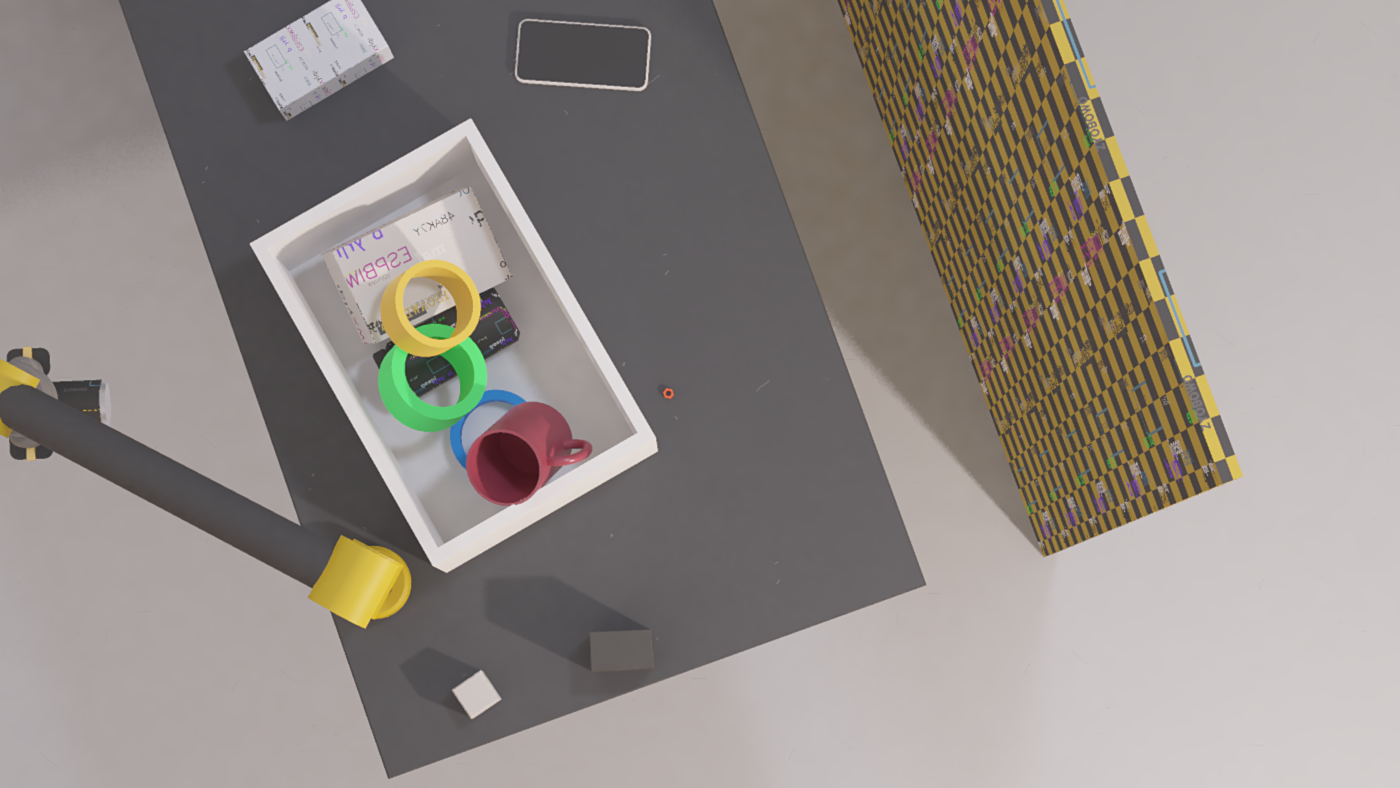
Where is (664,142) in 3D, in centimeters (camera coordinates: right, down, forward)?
(-3.8, -27.2, 329.3)

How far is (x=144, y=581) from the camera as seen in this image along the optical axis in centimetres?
412.2

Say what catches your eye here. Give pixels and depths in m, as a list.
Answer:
- mug (522, 453): 3.178 m
- box (409, 245): 3.166 m

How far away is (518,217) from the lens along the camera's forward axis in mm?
3113

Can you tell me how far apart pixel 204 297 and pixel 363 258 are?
1062mm

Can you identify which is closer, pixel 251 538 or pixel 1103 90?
pixel 251 538

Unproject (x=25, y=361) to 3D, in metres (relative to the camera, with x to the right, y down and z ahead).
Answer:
(-0.675, -0.033, 3.044)

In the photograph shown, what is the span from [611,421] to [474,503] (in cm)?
17.1

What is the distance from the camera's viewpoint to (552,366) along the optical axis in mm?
3266

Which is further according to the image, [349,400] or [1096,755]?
[1096,755]

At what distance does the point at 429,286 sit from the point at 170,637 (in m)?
1.127

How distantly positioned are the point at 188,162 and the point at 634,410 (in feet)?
1.934

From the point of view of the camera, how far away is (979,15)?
311.5 centimetres

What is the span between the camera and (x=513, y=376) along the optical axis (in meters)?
3.264

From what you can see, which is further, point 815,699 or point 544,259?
point 815,699

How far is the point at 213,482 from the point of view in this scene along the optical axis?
278.1 centimetres

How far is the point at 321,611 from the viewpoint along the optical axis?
4.119 metres

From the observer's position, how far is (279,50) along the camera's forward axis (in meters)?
3.240
